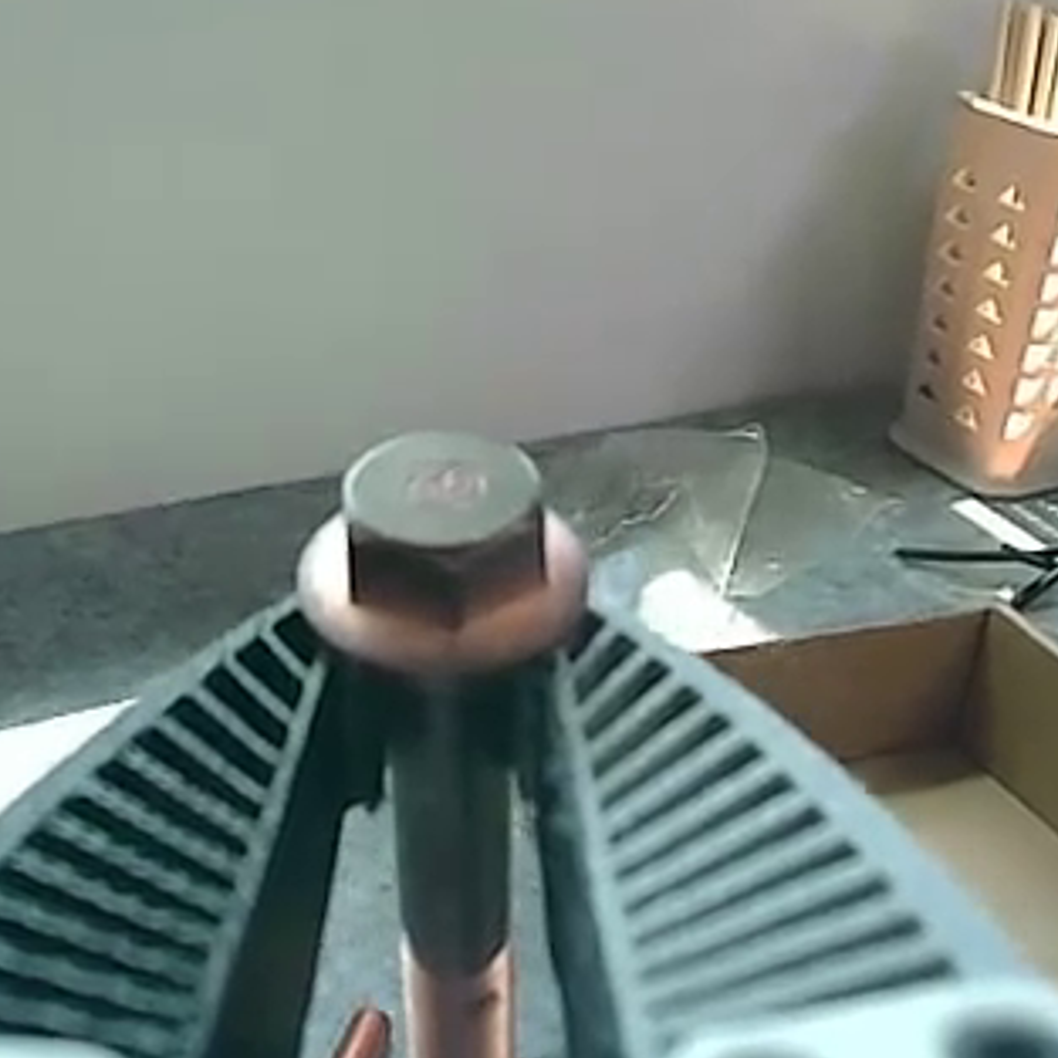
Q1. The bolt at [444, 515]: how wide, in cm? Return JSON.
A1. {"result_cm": 1.6}

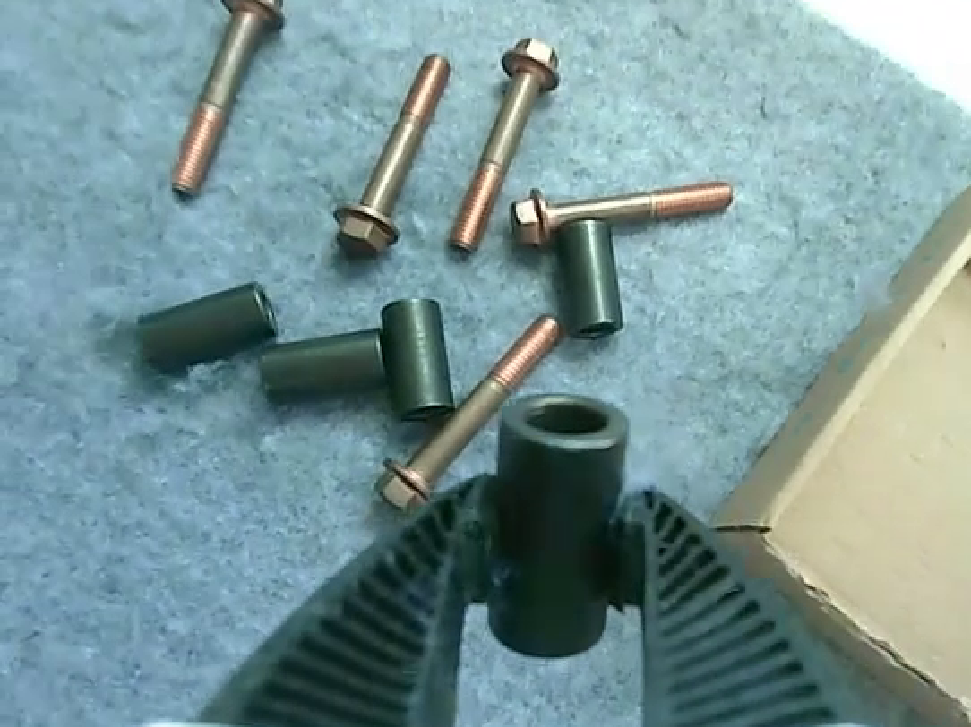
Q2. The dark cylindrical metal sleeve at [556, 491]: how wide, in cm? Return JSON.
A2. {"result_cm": 1.8}

